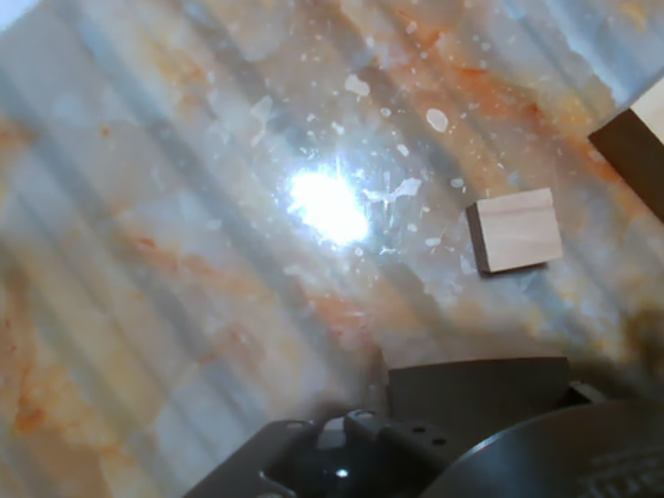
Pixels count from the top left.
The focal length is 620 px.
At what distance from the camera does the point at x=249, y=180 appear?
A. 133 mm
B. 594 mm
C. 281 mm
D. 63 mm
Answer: C
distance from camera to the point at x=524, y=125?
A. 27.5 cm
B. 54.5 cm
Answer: A
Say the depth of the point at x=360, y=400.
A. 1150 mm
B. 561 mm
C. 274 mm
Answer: C
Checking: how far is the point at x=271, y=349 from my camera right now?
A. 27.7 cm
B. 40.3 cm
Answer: A
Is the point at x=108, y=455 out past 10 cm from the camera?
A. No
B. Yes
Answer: B
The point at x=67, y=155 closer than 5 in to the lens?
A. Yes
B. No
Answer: B
